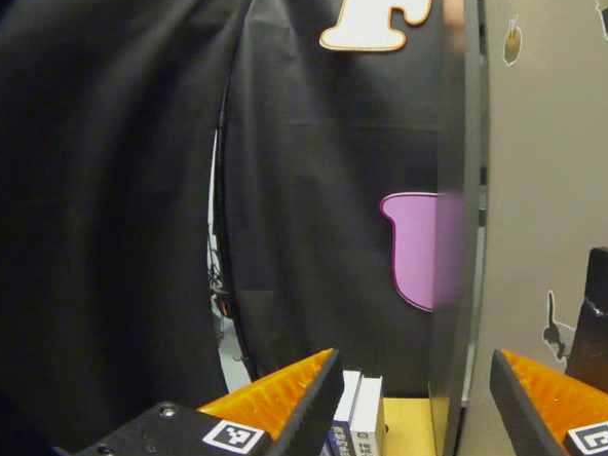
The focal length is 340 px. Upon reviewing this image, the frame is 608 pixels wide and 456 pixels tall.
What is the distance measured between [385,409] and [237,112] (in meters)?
0.842

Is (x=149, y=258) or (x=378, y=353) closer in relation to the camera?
(x=149, y=258)

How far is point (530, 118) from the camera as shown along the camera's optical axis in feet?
0.573

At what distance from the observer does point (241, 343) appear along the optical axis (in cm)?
69.3

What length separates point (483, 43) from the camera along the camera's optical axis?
23.6cm

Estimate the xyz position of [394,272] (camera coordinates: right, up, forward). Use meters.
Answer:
(0.178, -0.103, 0.632)

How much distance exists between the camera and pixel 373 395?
0.461 meters

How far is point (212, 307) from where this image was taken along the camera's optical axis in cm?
63.9

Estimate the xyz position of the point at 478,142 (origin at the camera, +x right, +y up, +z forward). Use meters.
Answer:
(0.146, 0.086, 0.244)

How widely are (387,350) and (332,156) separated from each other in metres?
0.488

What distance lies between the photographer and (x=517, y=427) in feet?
0.259

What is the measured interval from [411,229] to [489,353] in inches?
15.10

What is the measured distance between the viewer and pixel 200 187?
0.606 m

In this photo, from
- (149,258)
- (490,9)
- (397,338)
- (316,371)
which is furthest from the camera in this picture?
(397,338)

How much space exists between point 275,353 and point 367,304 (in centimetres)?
24.4

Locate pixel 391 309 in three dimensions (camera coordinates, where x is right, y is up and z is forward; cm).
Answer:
(17.4, -19.6, 64.9)

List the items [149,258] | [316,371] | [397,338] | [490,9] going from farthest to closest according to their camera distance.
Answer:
[397,338]
[149,258]
[490,9]
[316,371]

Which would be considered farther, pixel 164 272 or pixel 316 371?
pixel 164 272

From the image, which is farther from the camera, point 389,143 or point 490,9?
point 389,143

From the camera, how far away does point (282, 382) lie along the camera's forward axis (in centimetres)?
12.2

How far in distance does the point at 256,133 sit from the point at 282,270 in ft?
1.027

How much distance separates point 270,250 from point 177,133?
0.311 meters

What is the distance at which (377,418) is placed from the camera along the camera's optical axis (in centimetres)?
41.1
